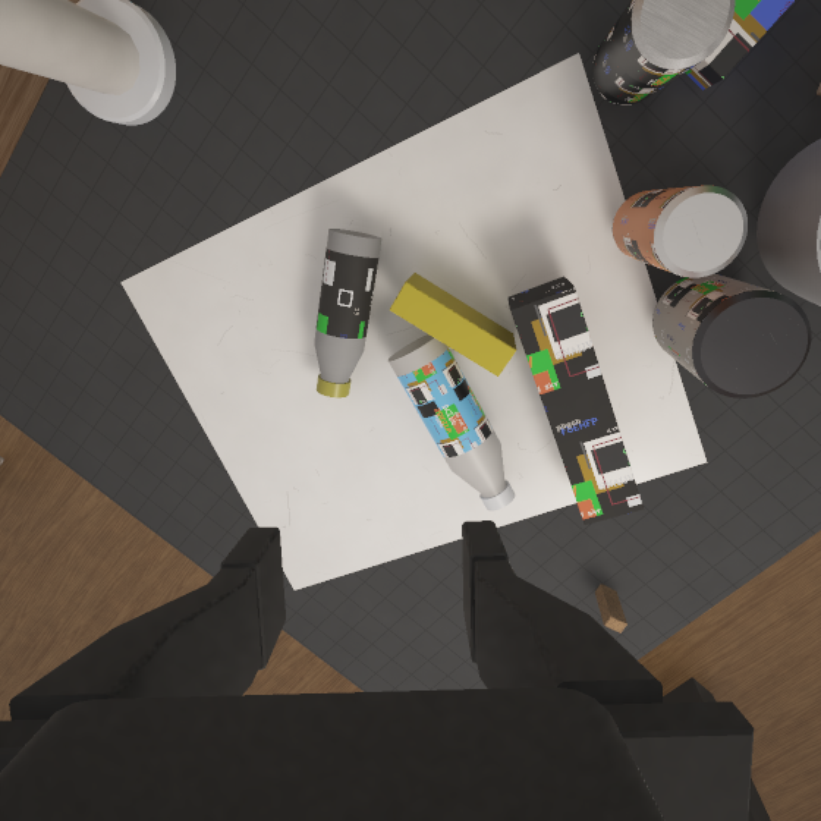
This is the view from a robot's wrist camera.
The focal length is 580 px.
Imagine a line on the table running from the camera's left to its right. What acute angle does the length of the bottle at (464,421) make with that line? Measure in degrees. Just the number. 61
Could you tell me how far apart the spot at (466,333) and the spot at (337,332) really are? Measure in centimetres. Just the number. 11
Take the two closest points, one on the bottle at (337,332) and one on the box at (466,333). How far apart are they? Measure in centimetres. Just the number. 2
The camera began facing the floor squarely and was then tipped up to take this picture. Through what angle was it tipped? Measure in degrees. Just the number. 21
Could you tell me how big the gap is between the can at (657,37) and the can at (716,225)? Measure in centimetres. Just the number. 6
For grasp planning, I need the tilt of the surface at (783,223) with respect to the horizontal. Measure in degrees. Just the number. 87
